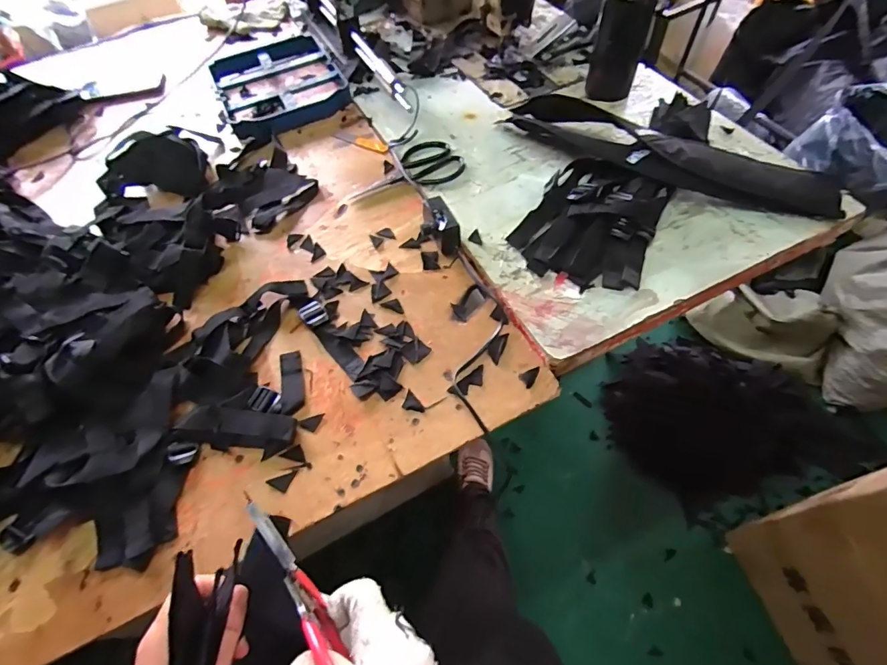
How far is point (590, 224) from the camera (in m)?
0.578
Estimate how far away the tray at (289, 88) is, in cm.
84.0
